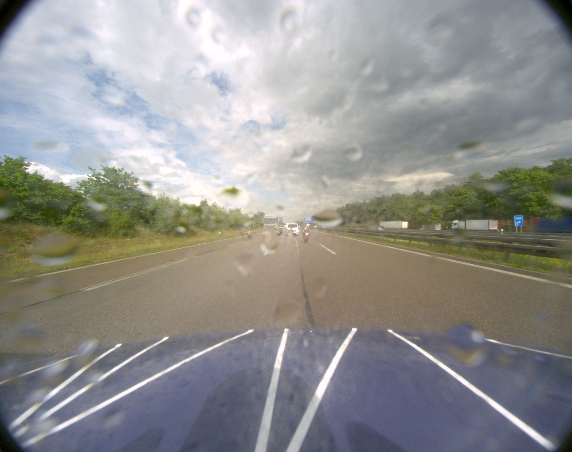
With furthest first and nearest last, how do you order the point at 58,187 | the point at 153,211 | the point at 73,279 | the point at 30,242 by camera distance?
the point at 153,211 > the point at 58,187 > the point at 30,242 > the point at 73,279

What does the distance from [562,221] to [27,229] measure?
2915 inches

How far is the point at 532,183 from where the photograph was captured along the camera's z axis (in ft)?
97.7

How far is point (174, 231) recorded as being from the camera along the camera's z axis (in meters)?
27.2

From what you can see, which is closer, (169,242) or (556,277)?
(556,277)

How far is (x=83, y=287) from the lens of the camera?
6106 mm

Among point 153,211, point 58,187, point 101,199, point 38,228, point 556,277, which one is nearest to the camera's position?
point 556,277

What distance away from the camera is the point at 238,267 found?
829cm

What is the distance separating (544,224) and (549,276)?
56750 millimetres

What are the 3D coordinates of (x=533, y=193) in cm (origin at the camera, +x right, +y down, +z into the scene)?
(3599, -507, 2935)

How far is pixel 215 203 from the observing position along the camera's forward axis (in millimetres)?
51185

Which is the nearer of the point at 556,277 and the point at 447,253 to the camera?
the point at 556,277

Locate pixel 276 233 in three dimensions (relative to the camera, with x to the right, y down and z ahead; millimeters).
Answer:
(-1763, 906, 34086)

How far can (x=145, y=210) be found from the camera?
2523 centimetres

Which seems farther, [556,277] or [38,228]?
[38,228]

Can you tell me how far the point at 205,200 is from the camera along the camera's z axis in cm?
4456

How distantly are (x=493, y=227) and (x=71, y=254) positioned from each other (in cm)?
7652

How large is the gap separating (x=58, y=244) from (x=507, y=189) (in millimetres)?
55039

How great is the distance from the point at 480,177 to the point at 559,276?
335ft

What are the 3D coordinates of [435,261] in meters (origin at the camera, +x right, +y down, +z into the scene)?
(6.12, 1.36, 8.28)

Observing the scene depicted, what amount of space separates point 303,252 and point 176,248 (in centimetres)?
1099

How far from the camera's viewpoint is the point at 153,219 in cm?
2585

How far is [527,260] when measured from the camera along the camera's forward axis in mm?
7033
